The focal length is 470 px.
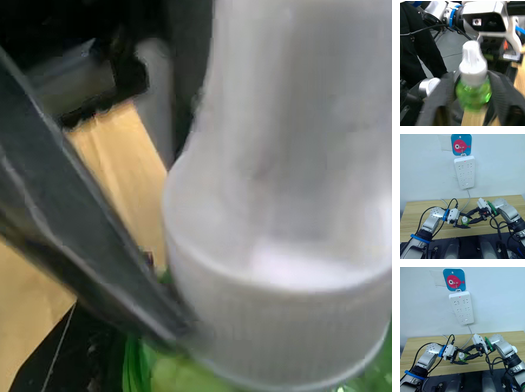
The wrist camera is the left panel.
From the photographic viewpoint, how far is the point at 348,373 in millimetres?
57

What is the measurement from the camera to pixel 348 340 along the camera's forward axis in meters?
0.054

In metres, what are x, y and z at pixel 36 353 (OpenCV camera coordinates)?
(-0.023, 0.023, 0.067)

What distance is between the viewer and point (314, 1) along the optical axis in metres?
0.046

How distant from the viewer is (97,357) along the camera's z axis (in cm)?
6.4

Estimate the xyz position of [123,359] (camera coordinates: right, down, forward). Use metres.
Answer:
(-0.011, 0.024, 0.067)

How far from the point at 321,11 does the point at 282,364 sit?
0.039 m

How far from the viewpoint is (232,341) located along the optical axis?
5.4cm

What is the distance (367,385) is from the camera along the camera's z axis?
6.0 cm

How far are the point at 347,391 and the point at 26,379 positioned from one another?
0.141 feet

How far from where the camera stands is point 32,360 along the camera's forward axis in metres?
0.066

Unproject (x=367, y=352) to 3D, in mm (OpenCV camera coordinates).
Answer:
(22, 20, 57)

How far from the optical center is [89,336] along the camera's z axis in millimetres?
68

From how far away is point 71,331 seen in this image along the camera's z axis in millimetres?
69

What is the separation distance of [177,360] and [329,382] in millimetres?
20
